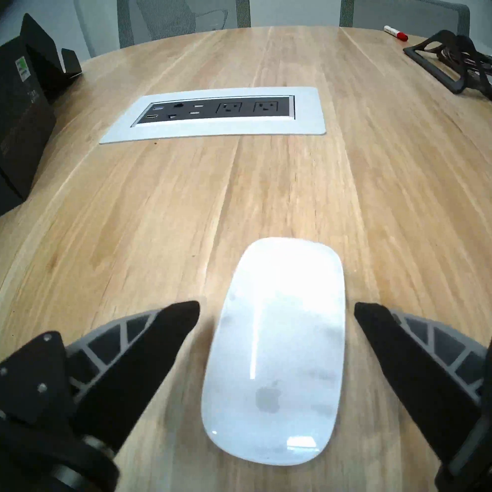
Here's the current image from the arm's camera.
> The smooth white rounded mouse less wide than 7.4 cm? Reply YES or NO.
YES.
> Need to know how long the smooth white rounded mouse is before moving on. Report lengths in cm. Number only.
10.8
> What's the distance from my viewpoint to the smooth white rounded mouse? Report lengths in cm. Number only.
9.2
